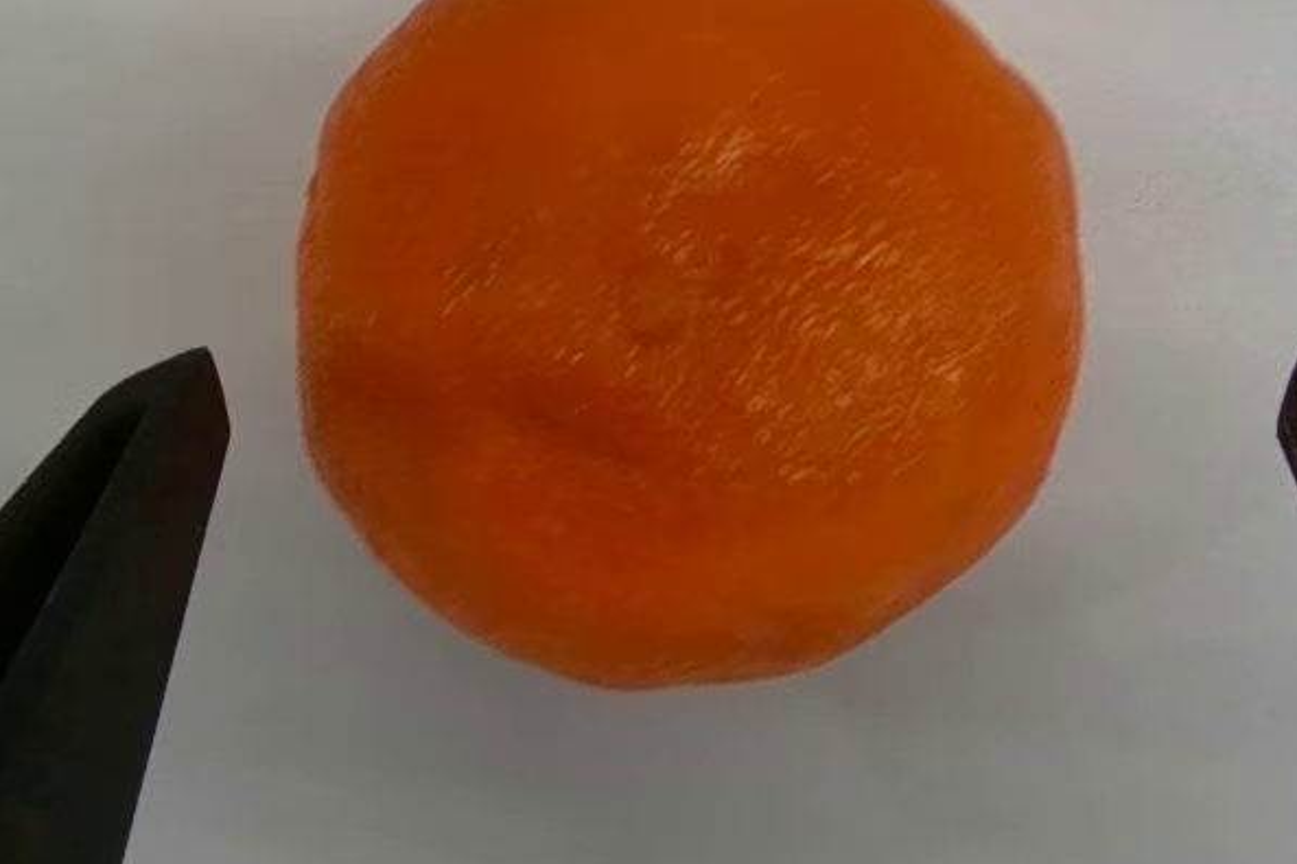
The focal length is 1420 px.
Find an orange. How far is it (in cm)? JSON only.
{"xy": [690, 272], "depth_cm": 10.4}
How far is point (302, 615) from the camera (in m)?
0.186
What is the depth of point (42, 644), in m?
0.086
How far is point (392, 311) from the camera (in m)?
0.109
